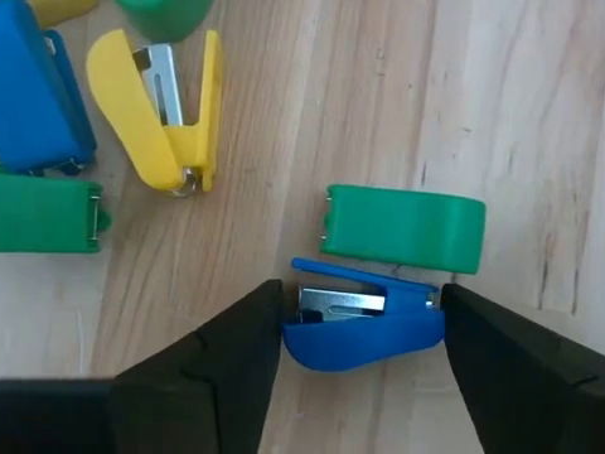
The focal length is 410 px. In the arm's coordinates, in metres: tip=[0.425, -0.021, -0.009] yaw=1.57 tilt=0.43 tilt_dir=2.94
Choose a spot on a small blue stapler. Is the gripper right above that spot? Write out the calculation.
Small blue stapler: at (364, 323)
Going straight down, the gripper lands at: (365, 298)
Gap right in the image ≈ -0.003 m
Gap up in the image ≈ -0.004 m
Image right, in the arm's axes = (cos(yaw), sin(yaw)) = (cos(1.57), sin(1.57)) = (0.001, 1.000)
Image up, in the arm's axes = (-sin(yaw), cos(yaw)) = (-1.000, 0.001)
Move = gap right × image right + gap up × image up = -0.003 × (0.001, 1.000) + (-0.004) × (-1.000, 0.001) = (0.004, -0.003) m
New position = tip + move = (0.425, -0.021) + (0.004, -0.003) = (0.429, -0.024) m
Distance to move = √(0.004² + (-0.003)²) = 0.005 m
Lined up (within 0.02 m)? 0.005 < 0.02, so yes
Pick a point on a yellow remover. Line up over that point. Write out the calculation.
Yellow remover: at (160, 107)
Going straight down, the gripper lands at: (365, 298)
Gap right in the image ≈ -0.051 m
Gap up in the image ≈ 0.046 m
Image right, in the arm's axes = (cos(yaw), sin(yaw)) = (cos(1.57), sin(1.57)) = (0.001, 1.000)
Image up, in the arm's axes = (-sin(yaw), cos(yaw)) = (-1.000, 0.001)
Move = gap right × image right + gap up × image up = -0.051 × (0.001, 1.000) + 0.046 × (-1.000, 0.001) = (-0.046, -0.051) m
New position = tip + move = (0.425, -0.021) + (-0.046, -0.051) = (0.379, -0.072) m
Distance to move = √((-0.046)² + (-0.051)²) = 0.069 m
Already lined up (within 0.02 m)? 0.069 ≥ 0.02, so no
